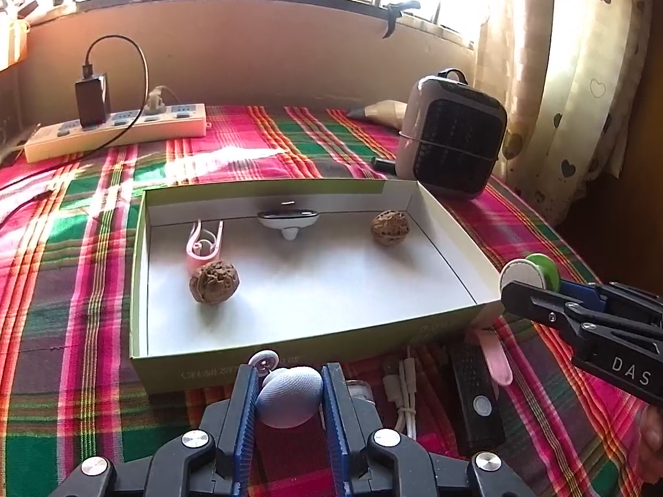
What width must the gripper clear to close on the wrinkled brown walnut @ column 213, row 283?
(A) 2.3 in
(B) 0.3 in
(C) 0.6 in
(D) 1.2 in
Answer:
D
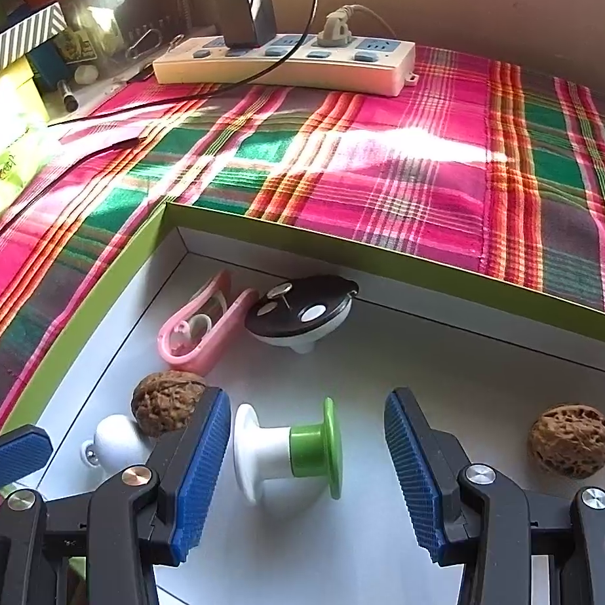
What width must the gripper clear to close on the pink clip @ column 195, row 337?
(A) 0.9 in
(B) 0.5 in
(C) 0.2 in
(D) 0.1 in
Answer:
A
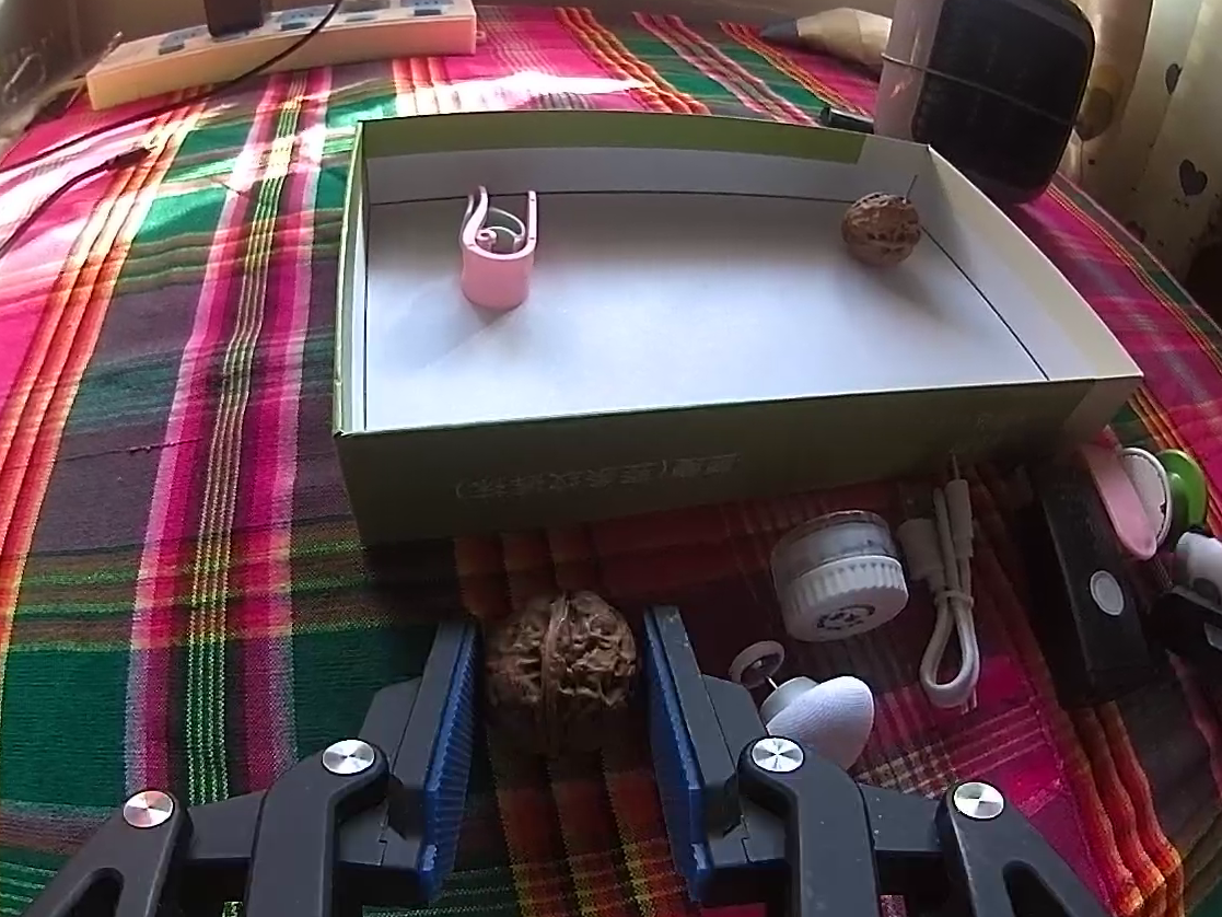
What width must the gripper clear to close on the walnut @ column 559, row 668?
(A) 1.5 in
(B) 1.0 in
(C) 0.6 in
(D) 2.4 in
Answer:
B
